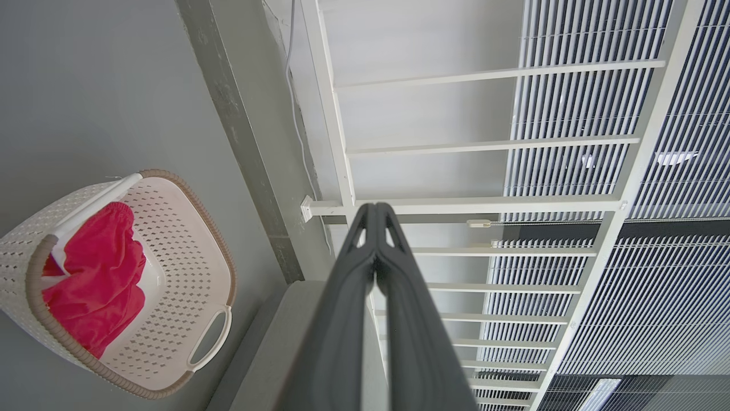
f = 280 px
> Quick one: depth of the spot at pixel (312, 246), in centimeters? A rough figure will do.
Roughly 105 cm from the viewpoint.
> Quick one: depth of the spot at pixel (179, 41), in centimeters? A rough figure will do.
Roughly 57 cm from the viewpoint.
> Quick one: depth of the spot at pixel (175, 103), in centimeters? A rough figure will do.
Roughly 56 cm from the viewpoint.
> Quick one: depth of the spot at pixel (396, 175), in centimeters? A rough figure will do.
Roughly 114 cm from the viewpoint.
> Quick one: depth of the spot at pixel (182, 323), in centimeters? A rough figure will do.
Roughly 46 cm from the viewpoint.
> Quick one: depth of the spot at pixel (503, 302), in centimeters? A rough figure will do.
Roughly 111 cm from the viewpoint.
